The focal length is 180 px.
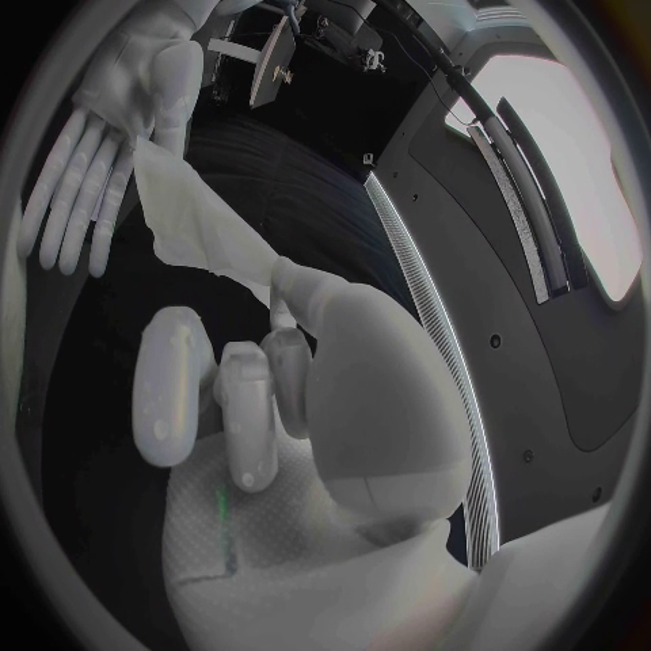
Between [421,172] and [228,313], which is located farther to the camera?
[421,172]

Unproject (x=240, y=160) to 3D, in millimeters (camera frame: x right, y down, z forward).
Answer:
(-584, -958, 1051)

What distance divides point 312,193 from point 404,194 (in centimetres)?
107.0

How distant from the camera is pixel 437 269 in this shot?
1.322 m

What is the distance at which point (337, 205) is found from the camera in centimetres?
146.9

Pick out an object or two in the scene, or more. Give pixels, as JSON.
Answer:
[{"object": "mask", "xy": [204, 224]}]

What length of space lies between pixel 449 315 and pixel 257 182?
1.583 metres

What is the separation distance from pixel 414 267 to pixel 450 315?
49.1 centimetres

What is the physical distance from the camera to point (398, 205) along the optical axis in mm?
1744

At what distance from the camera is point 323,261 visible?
1052 mm

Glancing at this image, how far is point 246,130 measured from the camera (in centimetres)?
129.1

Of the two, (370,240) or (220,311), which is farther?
(370,240)

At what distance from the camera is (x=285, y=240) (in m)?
0.946

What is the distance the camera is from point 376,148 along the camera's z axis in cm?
195.7

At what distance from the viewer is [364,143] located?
1.890 metres

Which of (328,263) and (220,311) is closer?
(220,311)

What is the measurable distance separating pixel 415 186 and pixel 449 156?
443 millimetres

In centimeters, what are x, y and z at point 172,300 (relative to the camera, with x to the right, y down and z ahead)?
(-50.0, -6.6, 49.5)
